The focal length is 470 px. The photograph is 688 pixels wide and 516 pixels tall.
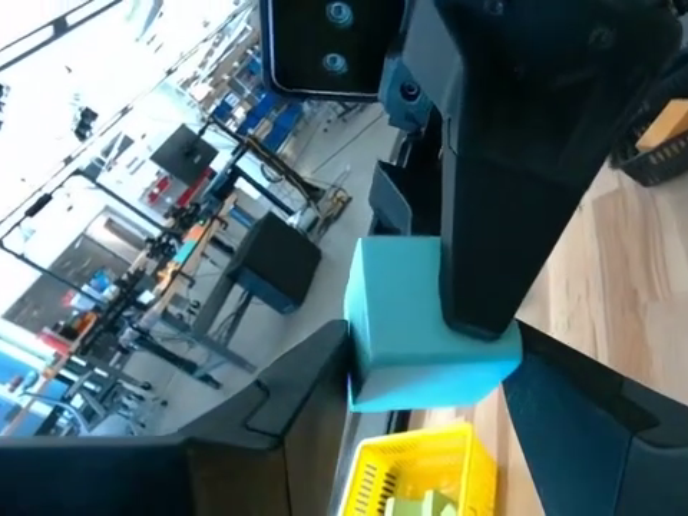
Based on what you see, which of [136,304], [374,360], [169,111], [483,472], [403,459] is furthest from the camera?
[169,111]

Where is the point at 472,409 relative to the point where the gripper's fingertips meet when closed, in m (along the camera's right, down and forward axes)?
(0.115, 0.140, 0.371)

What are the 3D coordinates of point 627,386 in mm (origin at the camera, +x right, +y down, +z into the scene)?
(44, 20, 67)

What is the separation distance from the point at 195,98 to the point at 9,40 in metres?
1.507

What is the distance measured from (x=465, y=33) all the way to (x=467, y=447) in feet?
1.217

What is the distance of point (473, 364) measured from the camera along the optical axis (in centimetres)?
8.5

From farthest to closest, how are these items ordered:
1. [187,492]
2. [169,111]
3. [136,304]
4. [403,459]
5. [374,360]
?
[169,111]
[136,304]
[403,459]
[374,360]
[187,492]

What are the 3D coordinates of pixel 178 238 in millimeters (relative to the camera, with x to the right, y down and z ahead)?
(-1523, -178, 4455)

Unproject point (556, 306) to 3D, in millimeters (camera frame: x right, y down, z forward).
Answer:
(227, 51, 474)

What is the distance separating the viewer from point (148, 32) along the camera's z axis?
4.821m

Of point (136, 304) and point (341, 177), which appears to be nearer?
point (136, 304)

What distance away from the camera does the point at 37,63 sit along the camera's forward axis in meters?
4.409

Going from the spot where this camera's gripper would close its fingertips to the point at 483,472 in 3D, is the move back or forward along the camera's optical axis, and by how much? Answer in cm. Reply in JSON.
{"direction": "forward", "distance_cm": 28.1}

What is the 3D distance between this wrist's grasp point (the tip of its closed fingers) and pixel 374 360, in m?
0.029

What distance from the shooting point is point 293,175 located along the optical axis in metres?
4.930

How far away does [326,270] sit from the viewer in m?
3.939

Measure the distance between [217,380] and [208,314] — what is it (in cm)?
62.1

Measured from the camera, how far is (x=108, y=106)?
15.208 feet

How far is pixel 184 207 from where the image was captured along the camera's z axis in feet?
14.831

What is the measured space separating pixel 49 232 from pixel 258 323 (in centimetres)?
202.1

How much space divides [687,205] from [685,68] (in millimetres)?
158

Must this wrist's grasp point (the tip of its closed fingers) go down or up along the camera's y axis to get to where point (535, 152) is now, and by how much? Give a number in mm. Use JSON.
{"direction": "up", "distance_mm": 40}

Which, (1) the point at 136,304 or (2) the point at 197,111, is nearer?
(1) the point at 136,304

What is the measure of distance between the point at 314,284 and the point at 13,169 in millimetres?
2855

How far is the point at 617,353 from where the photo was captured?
0.384 meters

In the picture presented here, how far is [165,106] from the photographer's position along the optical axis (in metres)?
4.856

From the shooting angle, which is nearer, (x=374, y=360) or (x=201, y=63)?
(x=374, y=360)
